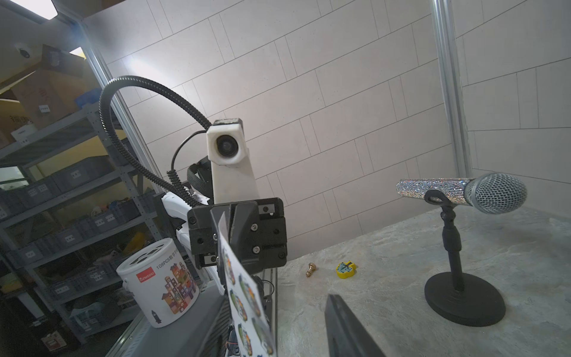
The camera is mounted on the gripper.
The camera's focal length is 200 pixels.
Which way is the sticker sheet located at x=250, y=322, left or right of the gripper jaws?
A: right B: left
B
